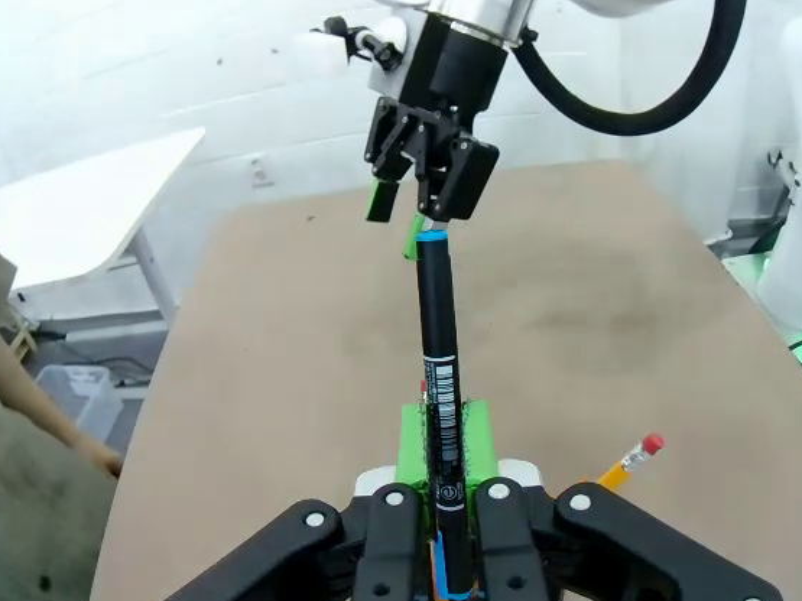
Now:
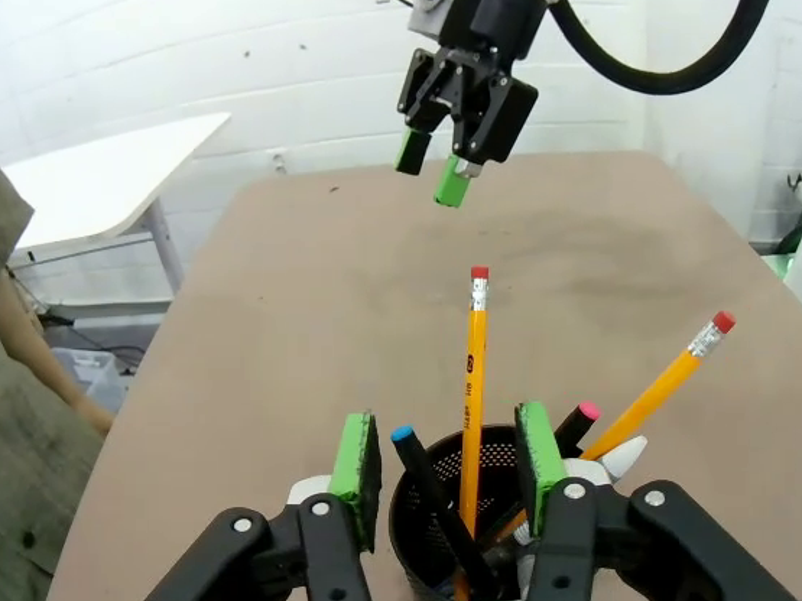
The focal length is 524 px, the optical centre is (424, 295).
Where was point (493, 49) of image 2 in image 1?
[453, 108]
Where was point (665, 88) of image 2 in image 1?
[633, 131]
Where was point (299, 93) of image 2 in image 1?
[274, 97]
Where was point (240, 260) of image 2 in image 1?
[223, 302]
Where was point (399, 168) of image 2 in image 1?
[369, 217]
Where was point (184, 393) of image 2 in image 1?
[180, 446]
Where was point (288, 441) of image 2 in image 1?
[279, 492]
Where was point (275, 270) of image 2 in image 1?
[256, 312]
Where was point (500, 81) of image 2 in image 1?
[461, 145]
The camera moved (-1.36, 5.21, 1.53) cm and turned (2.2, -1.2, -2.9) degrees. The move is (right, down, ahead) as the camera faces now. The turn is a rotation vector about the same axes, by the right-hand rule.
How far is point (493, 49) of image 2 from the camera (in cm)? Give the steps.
Match in image 1: (453, 108)
Lens distortion: too large to triangulate
Depth by eye ≈ 33.2 cm
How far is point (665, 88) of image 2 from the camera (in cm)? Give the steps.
Match in image 1: (633, 131)
Lens distortion: too large to triangulate
Depth by eye ≈ 34.9 cm
